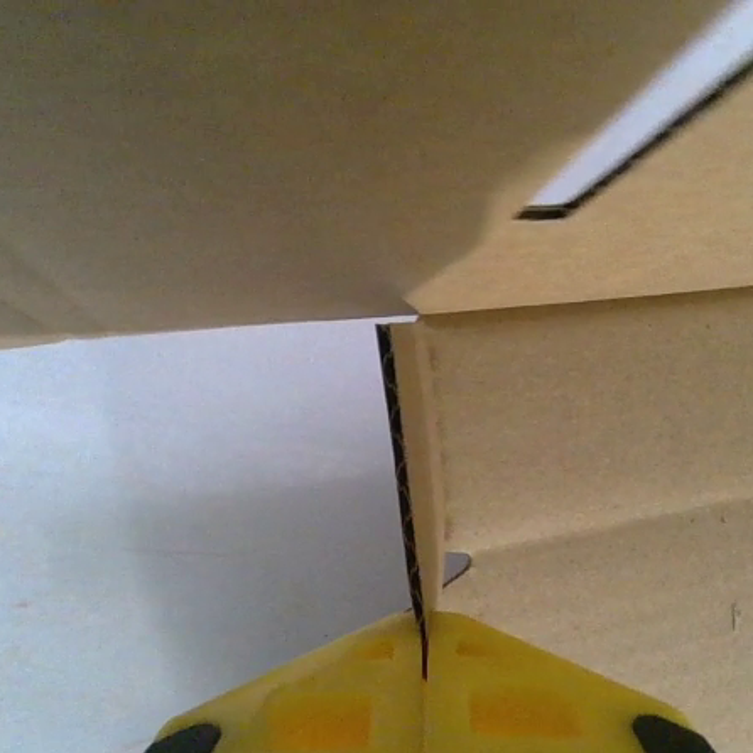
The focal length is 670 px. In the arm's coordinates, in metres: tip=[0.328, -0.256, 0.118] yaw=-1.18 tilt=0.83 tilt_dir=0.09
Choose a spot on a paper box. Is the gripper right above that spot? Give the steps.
Paper box: pixel (694, 485)
Going straight down, the gripper lands at: (316, 642)
Offset right in the picture: about 0.068 m
Offset up in the picture: about 0.032 m
Picture right, in the arm's axes = (cos(yaw), sin(yaw)) = (cos(-1.18), sin(-1.18)) = (0.381, -0.925)
Picture up, in the arm's axes = (-sin(yaw), cos(yaw)) = (0.925, 0.381)
Move = offset right * picture right + offset up * picture up = 0.068 * (0.381, -0.925) + 0.032 * (0.925, 0.381) = (0.056, -0.051) m
Target = tip + move = (0.328, -0.256) + (0.056, -0.051) = (0.384, -0.307) m
Distance to move = sqrt(0.056^2 + (-0.051)^2) = 0.076 m
Lined up (within 0.02 m)? 0.076 >= 0.02, so no
